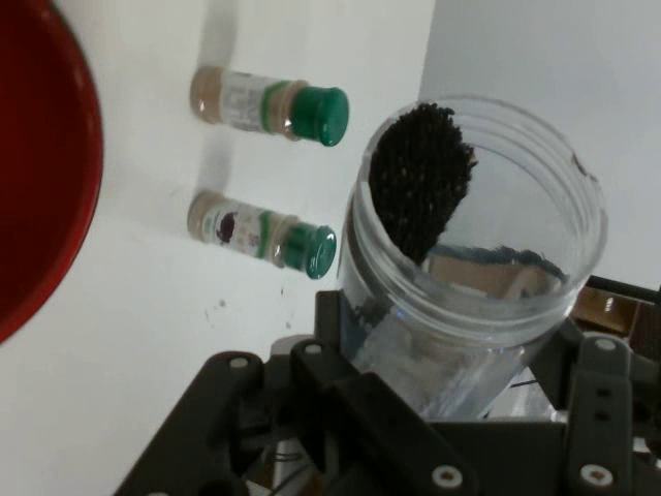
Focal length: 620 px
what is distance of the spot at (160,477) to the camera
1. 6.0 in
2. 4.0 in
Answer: 2
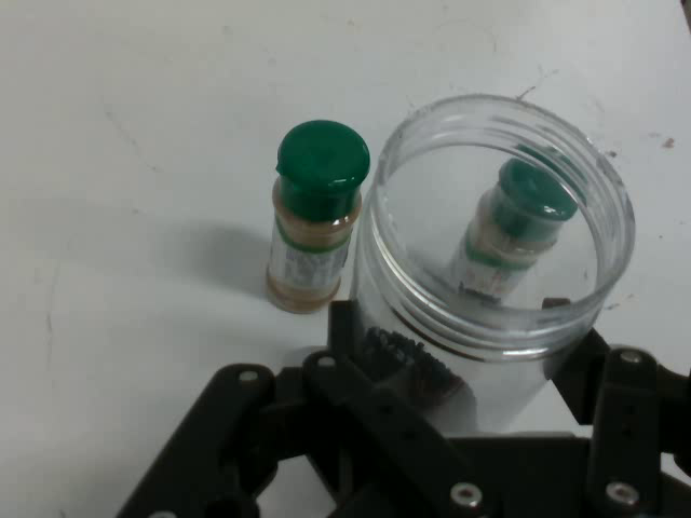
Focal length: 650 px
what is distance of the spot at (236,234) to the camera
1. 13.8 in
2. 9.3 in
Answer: 1
